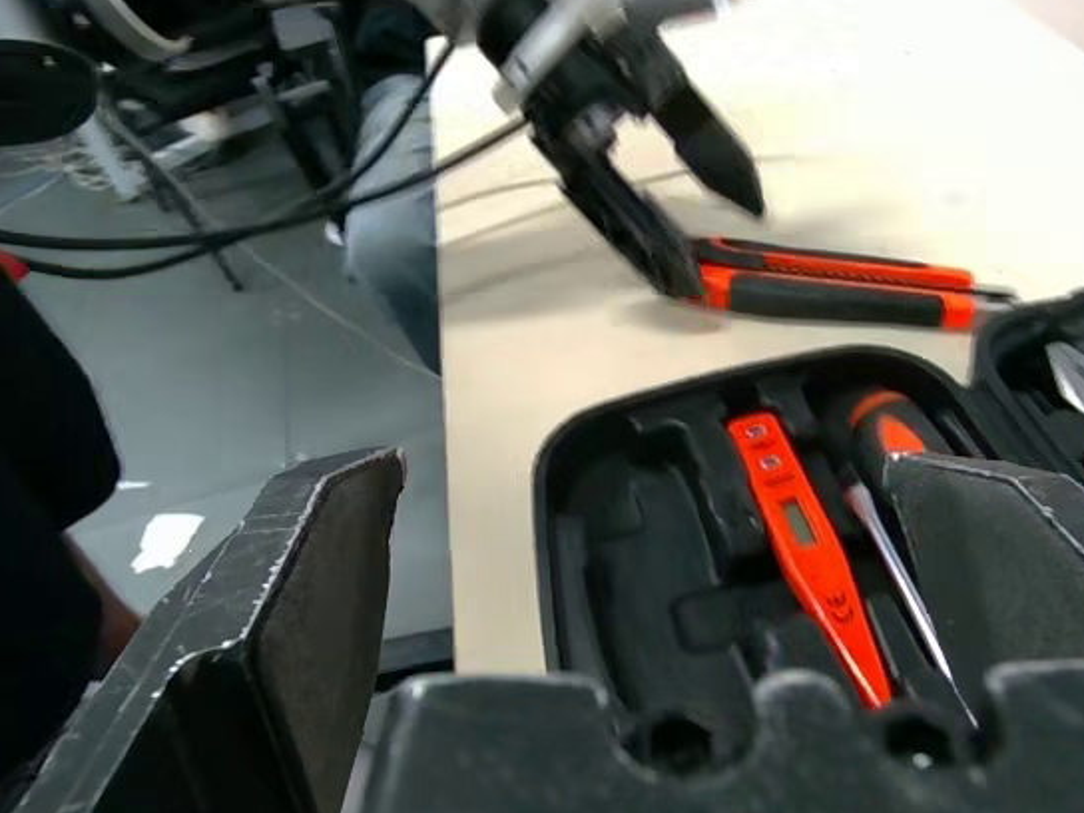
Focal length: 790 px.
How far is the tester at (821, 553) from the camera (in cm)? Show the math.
Real span ~ 1.9 cm
Endpoints: (784, 571), (842, 544)
Span in pixels = sqrt((842 - 784)**2 + (571 - 544)**2) = 64 px
Depth = focal length * real span / span in pixels = 790 * 1.9 / 64 = 23.5 cm
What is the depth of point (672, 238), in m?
0.32
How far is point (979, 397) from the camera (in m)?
0.25
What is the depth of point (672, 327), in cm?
32.7
